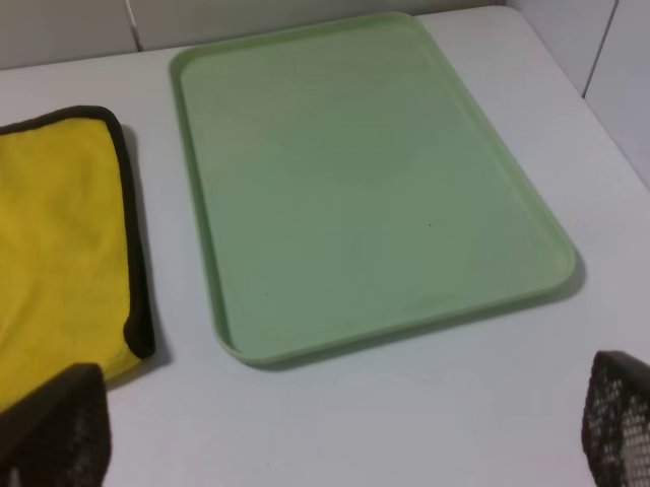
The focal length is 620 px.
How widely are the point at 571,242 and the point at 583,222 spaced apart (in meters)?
0.03

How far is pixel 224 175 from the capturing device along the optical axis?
1.733ft

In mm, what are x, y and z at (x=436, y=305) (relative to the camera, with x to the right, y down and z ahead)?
(78, 44, 443)

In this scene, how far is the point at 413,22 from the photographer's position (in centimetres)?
65.4

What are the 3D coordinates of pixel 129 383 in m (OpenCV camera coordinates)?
(-0.130, 0.092, 0.411)

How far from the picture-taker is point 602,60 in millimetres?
548

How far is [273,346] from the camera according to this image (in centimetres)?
42.5

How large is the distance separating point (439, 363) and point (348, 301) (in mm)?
77

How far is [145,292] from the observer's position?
1.480 ft

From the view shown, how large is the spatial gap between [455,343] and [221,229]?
0.657ft

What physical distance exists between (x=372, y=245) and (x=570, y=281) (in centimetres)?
14.7

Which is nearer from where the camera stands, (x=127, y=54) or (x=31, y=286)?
(x=31, y=286)

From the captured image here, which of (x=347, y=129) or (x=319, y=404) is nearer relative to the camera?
(x=319, y=404)

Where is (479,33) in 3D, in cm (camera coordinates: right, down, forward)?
(16.0, -22.0, 65.3)

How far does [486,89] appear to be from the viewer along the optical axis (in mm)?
595

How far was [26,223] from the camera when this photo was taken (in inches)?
19.47

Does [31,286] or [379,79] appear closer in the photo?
[31,286]

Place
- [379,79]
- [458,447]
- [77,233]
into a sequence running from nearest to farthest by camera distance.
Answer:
[458,447]
[77,233]
[379,79]

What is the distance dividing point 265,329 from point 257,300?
2.5 cm

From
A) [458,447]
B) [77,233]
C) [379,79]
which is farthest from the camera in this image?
[379,79]

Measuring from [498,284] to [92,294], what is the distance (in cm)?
29.4

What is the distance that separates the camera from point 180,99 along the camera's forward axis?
58.9 centimetres

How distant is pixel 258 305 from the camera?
44.6cm
